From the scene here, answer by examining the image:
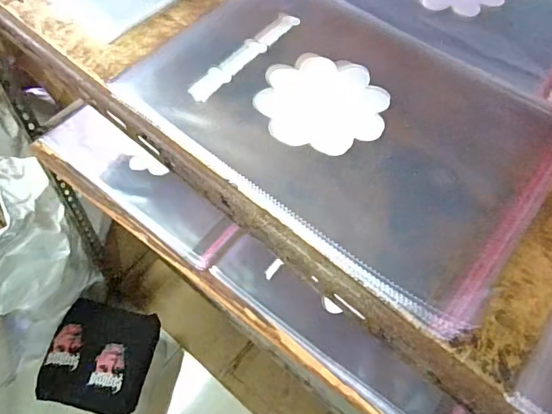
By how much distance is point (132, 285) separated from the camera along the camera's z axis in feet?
4.662

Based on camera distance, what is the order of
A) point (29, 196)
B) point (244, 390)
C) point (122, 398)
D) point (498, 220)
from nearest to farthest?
1. point (498, 220)
2. point (29, 196)
3. point (122, 398)
4. point (244, 390)

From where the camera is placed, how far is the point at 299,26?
514 mm

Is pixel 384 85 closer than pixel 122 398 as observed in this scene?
Yes

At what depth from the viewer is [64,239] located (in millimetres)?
1051

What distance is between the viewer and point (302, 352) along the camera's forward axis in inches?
25.92

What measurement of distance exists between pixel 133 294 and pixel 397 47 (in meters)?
1.160

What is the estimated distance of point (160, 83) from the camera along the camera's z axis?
480 millimetres

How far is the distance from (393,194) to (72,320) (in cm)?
102.0

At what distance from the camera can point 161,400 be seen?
130.2cm

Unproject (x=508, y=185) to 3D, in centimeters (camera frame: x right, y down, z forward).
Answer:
(20.4, -1.9, 41.8)

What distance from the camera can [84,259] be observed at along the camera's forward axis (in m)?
1.143

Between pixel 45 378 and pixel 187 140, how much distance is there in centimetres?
97.2

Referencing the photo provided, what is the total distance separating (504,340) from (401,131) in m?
0.198

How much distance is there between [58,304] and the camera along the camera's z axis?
114.9cm

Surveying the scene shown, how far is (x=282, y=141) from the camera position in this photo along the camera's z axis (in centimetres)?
44.4

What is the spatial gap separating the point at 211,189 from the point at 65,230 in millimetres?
723

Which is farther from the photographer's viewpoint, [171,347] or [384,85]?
[171,347]

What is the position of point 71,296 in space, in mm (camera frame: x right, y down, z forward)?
(-487, 213, 1163)

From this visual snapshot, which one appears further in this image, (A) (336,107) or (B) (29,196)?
(B) (29,196)

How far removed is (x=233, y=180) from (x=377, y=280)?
0.150 metres

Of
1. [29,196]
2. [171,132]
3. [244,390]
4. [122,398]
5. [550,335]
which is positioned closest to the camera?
[550,335]

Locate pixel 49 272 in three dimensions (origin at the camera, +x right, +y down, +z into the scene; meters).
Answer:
(-0.497, 0.143, 1.068)
